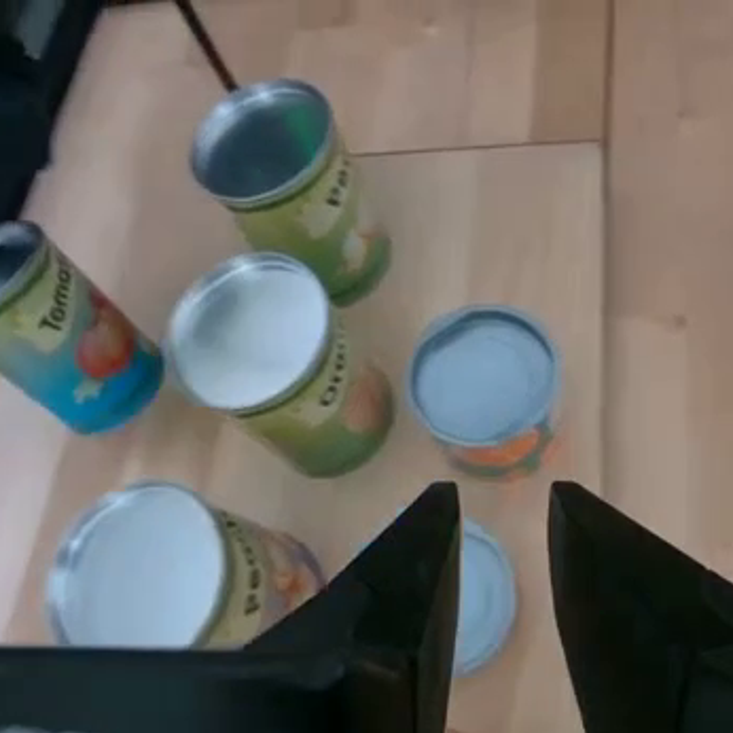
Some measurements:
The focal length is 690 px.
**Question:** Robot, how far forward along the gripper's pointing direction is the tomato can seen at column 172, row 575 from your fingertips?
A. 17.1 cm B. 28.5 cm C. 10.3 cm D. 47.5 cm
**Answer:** C

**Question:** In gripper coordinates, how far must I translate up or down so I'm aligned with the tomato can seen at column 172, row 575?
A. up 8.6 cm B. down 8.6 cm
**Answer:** B

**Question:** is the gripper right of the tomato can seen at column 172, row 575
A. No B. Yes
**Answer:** B

